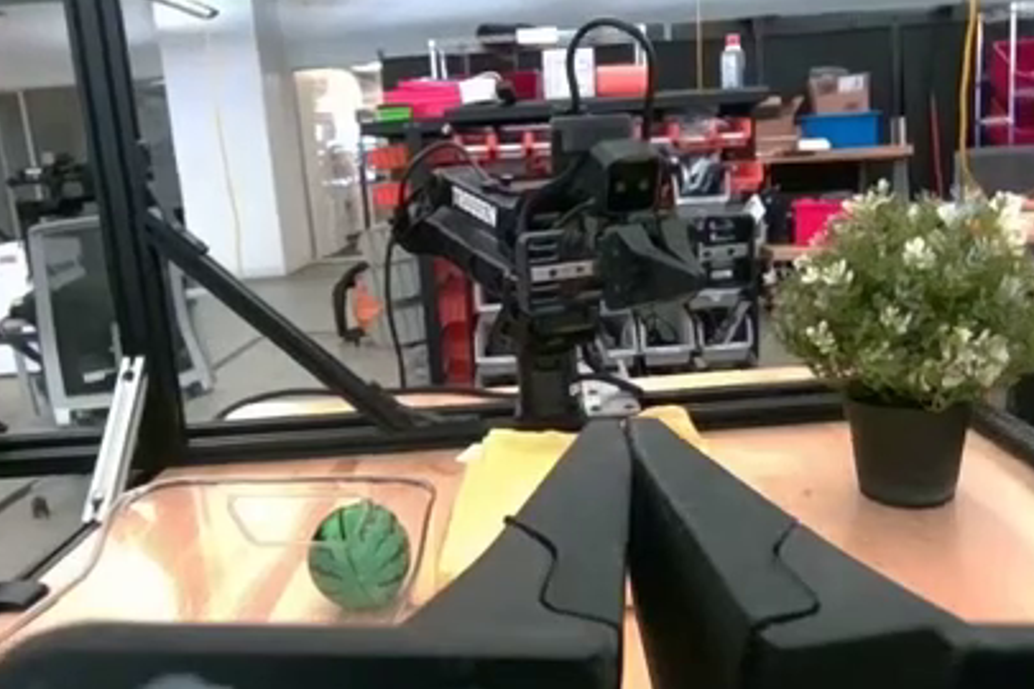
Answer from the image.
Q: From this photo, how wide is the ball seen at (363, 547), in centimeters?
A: 6.0 centimeters
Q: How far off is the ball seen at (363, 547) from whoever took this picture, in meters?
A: 0.478 meters
